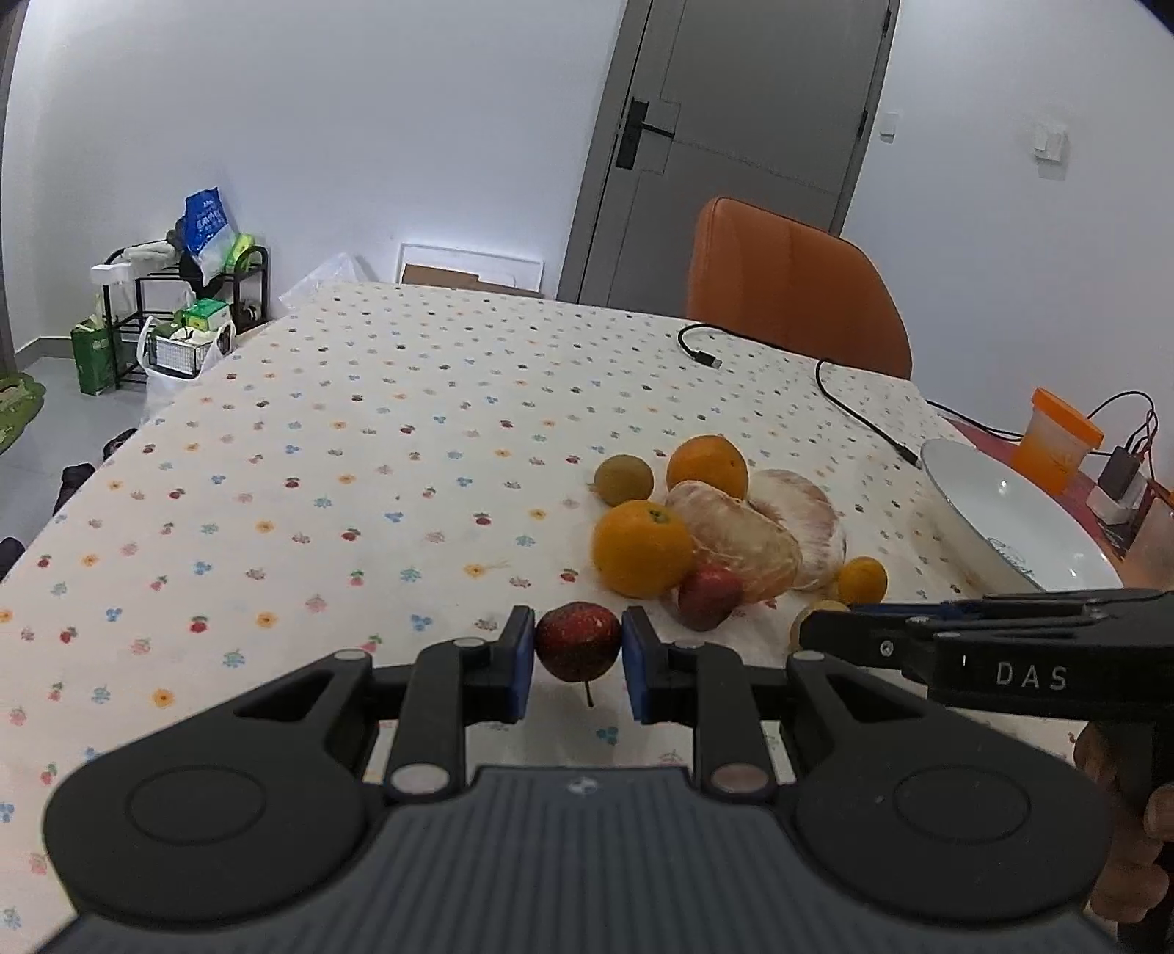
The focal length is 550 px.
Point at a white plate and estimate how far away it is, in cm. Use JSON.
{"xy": [1000, 525], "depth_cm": 33.9}
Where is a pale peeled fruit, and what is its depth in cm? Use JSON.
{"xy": [731, 534], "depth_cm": 21.8}
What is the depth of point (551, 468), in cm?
27.6
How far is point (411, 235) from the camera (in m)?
1.539
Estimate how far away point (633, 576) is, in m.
0.199
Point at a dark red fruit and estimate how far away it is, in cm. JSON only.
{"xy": [577, 637], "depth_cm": 13.6}
